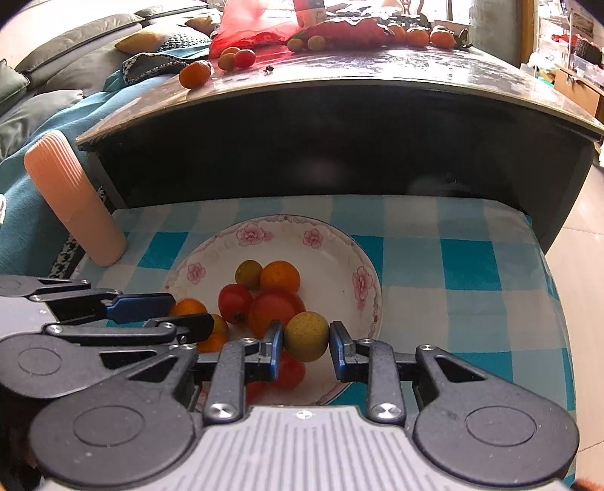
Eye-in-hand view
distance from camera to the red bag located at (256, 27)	476 millimetres
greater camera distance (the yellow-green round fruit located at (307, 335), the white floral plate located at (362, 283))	the white floral plate
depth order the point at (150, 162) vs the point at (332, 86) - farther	the point at (150, 162)
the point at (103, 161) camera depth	308 millimetres
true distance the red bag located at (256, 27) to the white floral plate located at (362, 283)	641 millimetres
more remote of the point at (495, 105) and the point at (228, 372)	the point at (495, 105)
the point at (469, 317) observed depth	197 millimetres
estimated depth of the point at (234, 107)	224 millimetres
